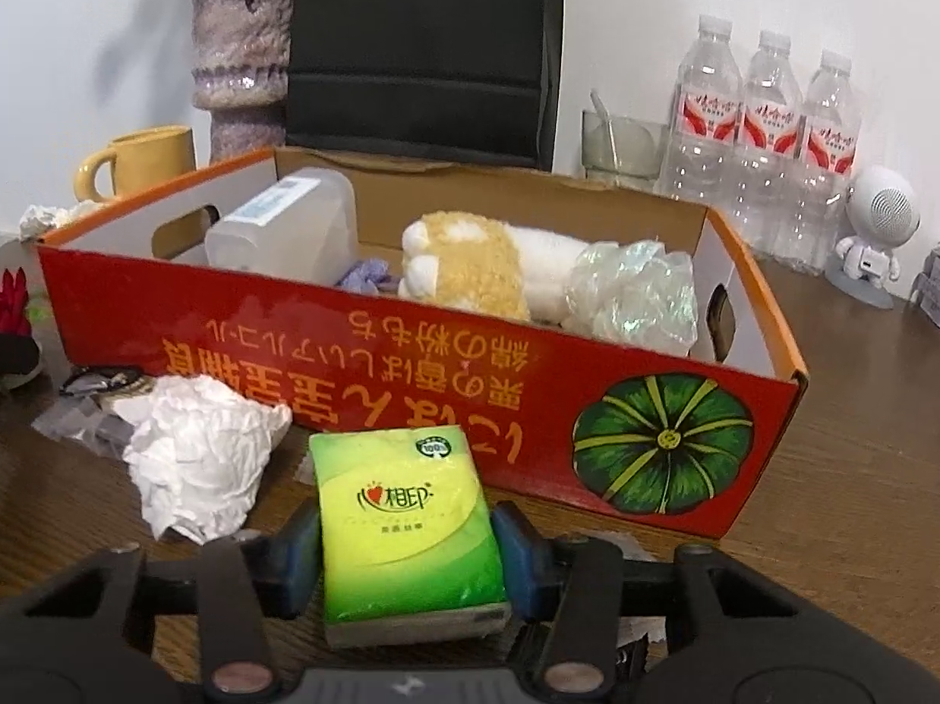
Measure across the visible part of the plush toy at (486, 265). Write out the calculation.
Physical size ≈ 8.6 cm
Edges: (403, 249), (566, 282)
Size in pixels = √((566 − 403)² + (282 − 249)²) = 166 px
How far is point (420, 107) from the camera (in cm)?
47.0
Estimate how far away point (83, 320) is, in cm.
24.2
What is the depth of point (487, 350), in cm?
17.2
